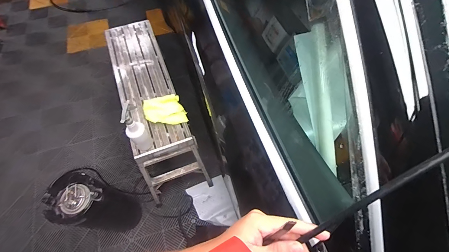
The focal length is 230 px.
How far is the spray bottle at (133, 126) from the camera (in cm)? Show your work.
Edges: (123, 104), (148, 149)
True size: about 24.2 cm
Apparent size = sqrt((148 - 123)^2 + (149 - 104)^2) = 51 px
Depth = focal length * true size / apparent size = 230 * 24.2 / 51 = 109.1 cm
